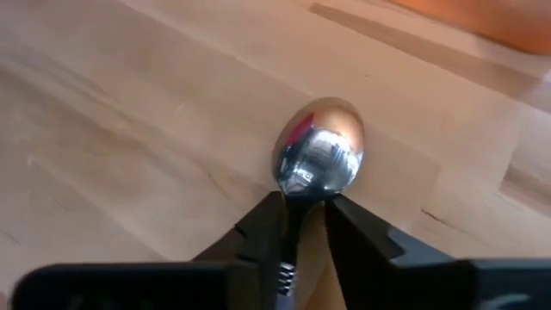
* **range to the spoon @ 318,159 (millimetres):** 99
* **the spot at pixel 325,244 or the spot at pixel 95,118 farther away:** spot at pixel 95,118
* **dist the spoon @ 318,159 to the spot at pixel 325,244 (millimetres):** 32
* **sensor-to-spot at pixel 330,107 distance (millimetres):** 114
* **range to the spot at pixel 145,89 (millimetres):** 132
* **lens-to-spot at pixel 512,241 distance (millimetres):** 101
